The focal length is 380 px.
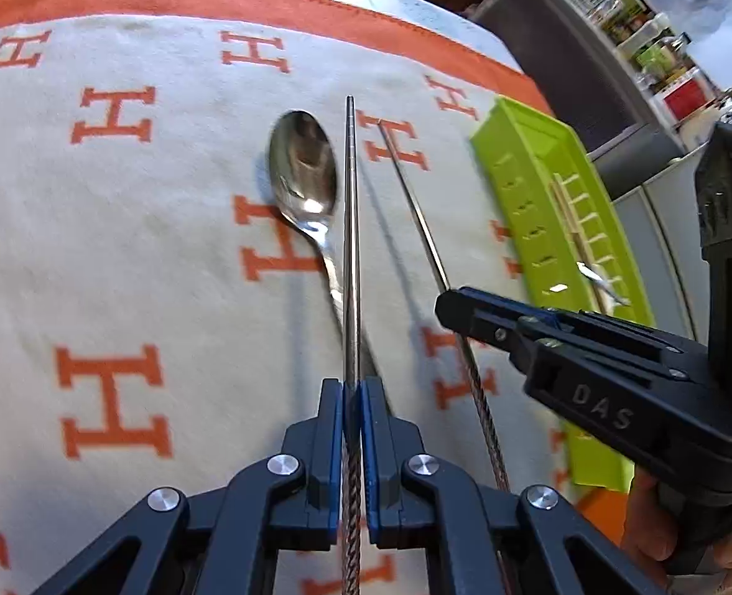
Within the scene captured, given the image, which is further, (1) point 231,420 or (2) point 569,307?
(2) point 569,307

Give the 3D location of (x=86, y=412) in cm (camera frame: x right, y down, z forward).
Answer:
(-10.8, 4.6, 11.5)

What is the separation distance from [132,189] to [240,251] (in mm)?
63

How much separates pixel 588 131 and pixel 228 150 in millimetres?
760

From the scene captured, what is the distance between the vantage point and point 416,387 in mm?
188

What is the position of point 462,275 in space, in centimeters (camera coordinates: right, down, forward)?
(5.9, -1.3, 22.9)

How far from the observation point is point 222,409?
0.14 m

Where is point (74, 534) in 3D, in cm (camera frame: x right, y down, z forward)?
(-11.2, 9.4, 9.5)

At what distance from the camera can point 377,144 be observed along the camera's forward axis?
0.766 ft

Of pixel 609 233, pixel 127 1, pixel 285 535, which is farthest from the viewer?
pixel 609 233

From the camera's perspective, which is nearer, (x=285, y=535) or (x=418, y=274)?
(x=285, y=535)

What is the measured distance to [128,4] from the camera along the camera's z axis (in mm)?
180

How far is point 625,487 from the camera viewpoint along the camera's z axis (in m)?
0.18

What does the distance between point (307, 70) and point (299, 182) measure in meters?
0.12

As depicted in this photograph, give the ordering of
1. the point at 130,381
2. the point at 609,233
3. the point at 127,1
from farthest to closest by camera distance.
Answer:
the point at 609,233, the point at 127,1, the point at 130,381

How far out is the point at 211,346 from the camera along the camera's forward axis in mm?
149

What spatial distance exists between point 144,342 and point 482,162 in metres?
0.26

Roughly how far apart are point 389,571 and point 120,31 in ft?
1.18

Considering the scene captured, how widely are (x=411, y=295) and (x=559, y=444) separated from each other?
0.497ft

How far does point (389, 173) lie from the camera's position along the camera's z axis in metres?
0.23

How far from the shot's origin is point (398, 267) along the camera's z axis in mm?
207

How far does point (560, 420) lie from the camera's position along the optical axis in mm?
233

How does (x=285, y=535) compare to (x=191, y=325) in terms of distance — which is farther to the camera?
(x=191, y=325)
